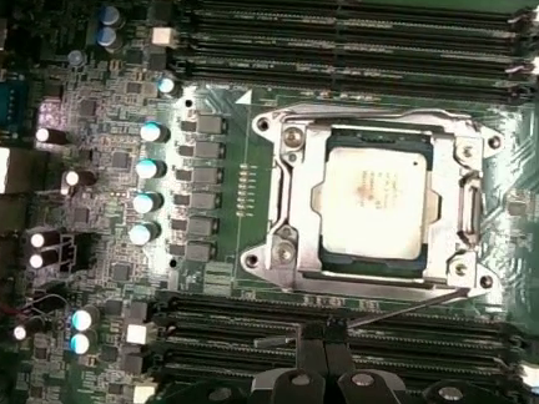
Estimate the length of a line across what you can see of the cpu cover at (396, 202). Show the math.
Real size ≈ 8.3 cm
Endpoints: (271, 197), (481, 206)
Apparent size = √((481 - 271)² + (206 - 197)²) = 210 px
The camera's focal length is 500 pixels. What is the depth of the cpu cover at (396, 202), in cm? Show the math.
Distance from the camera = focal length × real size / apparent size = 500 × 8.3 / 210 = 19.8 cm
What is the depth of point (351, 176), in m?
0.195
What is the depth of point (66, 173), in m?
0.203
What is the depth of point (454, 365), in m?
0.192
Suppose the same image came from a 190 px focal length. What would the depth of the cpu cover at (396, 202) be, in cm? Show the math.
Distance from the camera = focal length × real size / apparent size = 190 × 8.3 / 210 = 7.5 cm
